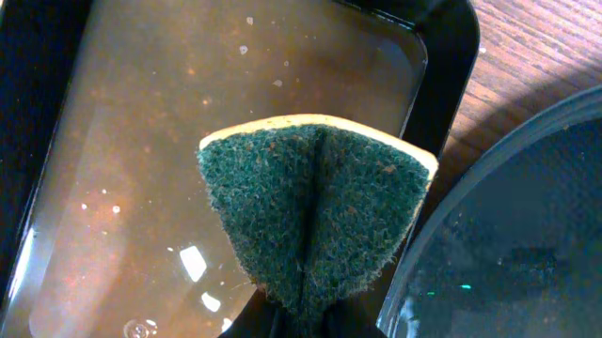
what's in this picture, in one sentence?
A gripper is holding a folded green scrubbing pad over a wet-looking tray, next to a dark rounded dish.

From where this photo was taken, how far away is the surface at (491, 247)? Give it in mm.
179

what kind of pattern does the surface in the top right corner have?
It has a brown wood-grain pattern with streaky lines.

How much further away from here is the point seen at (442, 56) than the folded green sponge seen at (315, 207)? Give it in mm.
80

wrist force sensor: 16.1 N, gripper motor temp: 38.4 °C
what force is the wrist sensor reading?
The wrist force sensor reads 16.1 N.

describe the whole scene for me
A dark green sponge-like pad with a pale yellowish edge is pinched at the bottom of the frame by dark gripper tips. Behind it is a black-rimmed tray with a shiny brownish base dotted with droplets. A dark rounded dish sits at the right, and a wood-grain surface shows at the top right.

